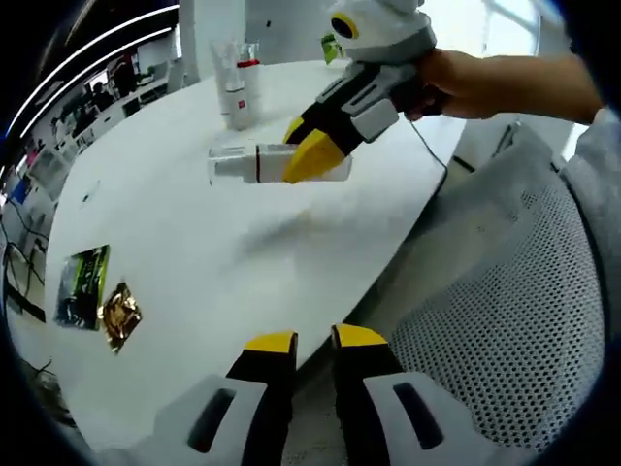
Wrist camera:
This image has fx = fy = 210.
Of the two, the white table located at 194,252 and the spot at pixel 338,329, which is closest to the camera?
The spot at pixel 338,329.
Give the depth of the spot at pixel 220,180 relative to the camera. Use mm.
150 millimetres.
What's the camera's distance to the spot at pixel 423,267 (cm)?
19.0 centimetres.
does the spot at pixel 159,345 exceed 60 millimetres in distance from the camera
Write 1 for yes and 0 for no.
1
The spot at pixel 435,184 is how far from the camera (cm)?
27.0 centimetres.
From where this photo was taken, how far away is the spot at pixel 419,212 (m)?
0.233 metres.
